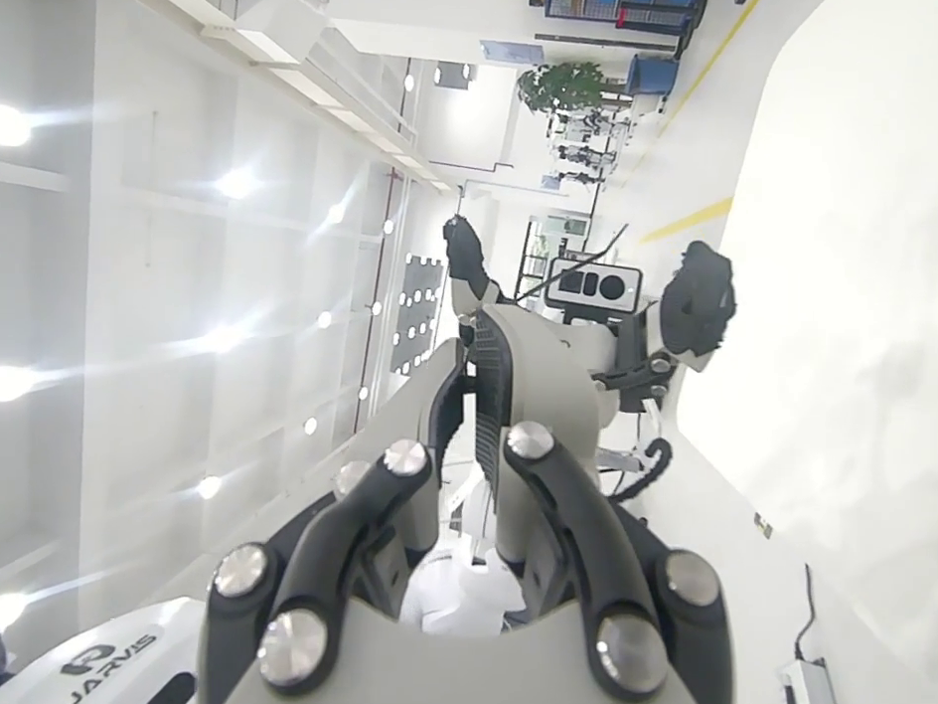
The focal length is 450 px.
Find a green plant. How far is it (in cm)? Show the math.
Pixel: (567, 86)
Edges: (518, 91), (605, 82)
Span in the image = sqrt((605 - 518)^2 + (91 - 82)^2) = 87 px
Real span ≈ 102.3 cm
Depth = focal length * real span / span in the image = 450 * 102.3 / 87 = 529.1 cm
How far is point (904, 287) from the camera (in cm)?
31.2
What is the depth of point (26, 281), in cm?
365.0
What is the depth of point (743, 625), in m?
1.586
